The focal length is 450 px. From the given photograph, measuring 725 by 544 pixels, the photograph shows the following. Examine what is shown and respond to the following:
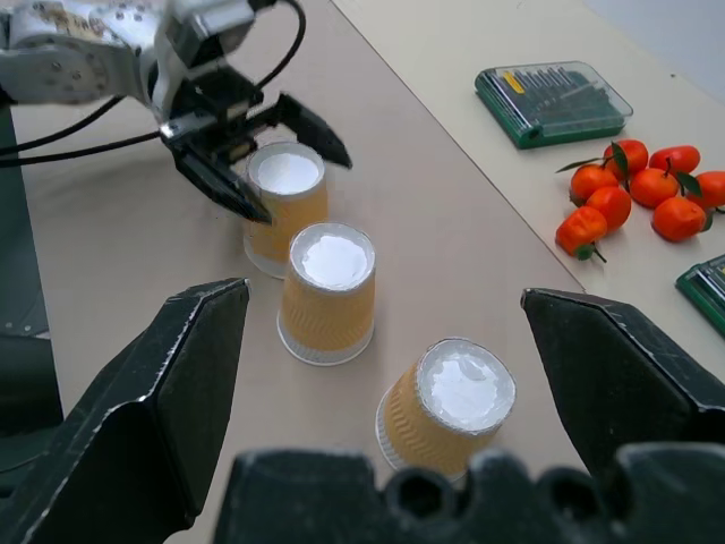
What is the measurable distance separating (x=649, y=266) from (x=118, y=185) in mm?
475

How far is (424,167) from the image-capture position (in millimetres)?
452

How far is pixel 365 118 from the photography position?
1.604 ft

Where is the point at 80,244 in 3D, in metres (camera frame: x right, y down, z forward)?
(-0.216, -0.021, 0.347)

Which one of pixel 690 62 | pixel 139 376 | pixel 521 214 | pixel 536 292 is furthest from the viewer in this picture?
pixel 690 62

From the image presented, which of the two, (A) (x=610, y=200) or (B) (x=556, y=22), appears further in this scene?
(B) (x=556, y=22)

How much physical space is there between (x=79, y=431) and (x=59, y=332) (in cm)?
30.3

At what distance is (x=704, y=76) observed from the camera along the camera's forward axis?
0.59m

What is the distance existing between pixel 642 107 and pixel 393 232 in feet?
1.35

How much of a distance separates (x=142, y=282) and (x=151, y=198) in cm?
8.6

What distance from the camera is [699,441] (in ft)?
0.19

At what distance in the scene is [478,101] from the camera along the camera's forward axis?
20.97 inches

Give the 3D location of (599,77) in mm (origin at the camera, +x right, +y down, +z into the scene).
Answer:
(296, -236, 545)

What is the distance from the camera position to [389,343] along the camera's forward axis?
0.33 meters

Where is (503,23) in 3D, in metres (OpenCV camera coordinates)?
(0.217, -0.370, 0.666)

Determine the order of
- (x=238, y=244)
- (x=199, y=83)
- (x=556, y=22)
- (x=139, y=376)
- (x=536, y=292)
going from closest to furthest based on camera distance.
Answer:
(x=139, y=376) < (x=536, y=292) < (x=199, y=83) < (x=238, y=244) < (x=556, y=22)

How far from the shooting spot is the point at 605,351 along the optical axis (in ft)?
0.24

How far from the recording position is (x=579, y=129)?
1.602 ft

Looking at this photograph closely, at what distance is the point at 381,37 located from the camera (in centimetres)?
60.1

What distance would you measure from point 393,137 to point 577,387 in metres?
0.42

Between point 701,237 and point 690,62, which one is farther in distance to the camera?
point 690,62

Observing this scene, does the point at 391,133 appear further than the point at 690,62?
No

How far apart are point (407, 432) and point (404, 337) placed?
9.6cm
